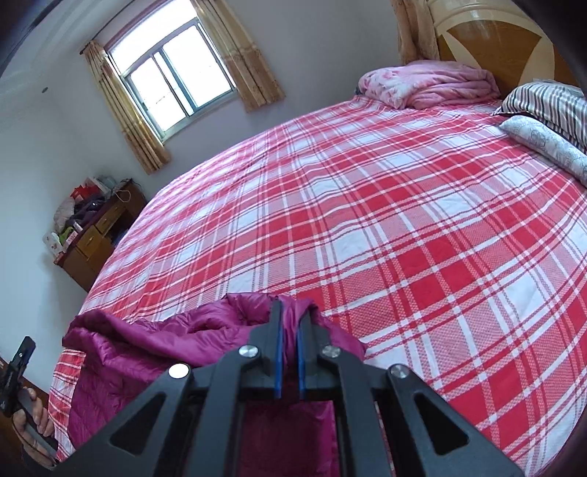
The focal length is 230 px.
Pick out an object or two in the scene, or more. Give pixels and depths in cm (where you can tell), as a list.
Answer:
- striped pillow (551, 103)
- bed (367, 206): 32.0 cm
- grey patterned pillow (547, 147)
- folded pink quilt (430, 85): 49.5 cm

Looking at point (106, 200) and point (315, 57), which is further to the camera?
point (106, 200)

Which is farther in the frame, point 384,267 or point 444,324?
point 384,267

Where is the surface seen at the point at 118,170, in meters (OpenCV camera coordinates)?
(-1.955, -0.921, 1.960)

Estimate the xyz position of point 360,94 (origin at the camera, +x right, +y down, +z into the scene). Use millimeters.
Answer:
(378, -791, 903)

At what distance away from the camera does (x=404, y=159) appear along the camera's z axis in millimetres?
370

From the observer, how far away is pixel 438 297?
18.0 centimetres

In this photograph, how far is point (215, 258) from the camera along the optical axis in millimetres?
399

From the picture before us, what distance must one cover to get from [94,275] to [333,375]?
7.096ft

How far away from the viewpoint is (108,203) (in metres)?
1.702

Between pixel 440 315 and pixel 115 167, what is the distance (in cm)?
295.8

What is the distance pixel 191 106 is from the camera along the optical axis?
5.682 feet

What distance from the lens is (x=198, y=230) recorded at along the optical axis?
0.521m

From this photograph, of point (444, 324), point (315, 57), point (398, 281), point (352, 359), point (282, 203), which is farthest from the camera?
point (315, 57)

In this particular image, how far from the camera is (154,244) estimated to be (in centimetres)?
61.9

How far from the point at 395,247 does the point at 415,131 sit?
1.292ft

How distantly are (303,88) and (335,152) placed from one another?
5.216ft

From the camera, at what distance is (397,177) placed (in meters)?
0.341
